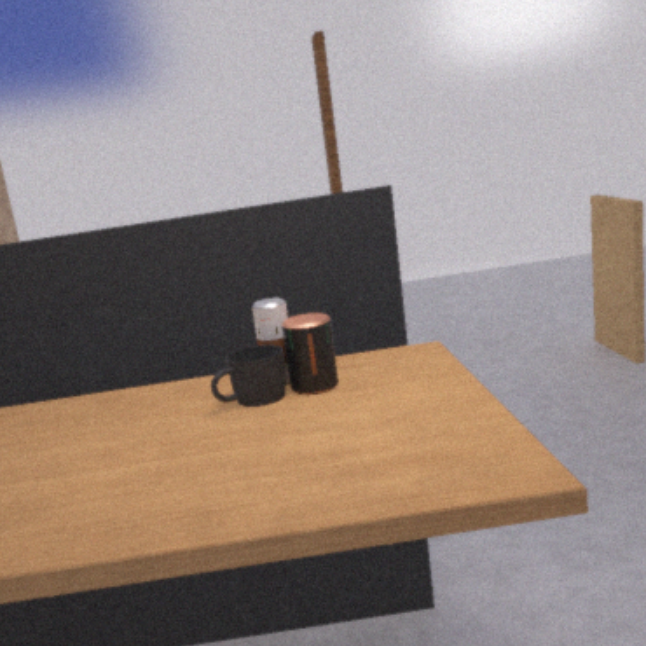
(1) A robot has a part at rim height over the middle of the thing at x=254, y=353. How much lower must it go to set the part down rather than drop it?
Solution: ~68 mm
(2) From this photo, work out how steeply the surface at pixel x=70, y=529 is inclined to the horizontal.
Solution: ~0 degrees
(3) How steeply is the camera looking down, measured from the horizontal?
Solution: ~14 degrees
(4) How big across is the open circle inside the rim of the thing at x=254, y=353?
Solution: ~84 mm
